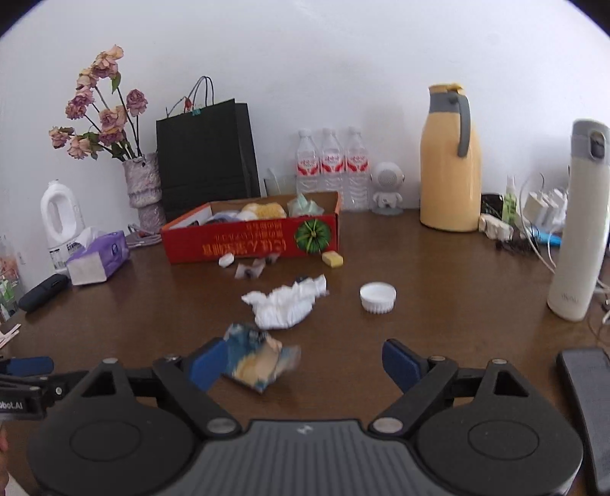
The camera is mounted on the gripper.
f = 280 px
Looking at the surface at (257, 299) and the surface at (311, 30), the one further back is the surface at (311, 30).
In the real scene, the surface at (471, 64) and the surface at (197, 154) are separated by 79.4 centimetres, point to point.
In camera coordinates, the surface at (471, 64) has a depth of 52.3 centimetres.
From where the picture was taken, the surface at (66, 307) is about 38.2 centimetres away.
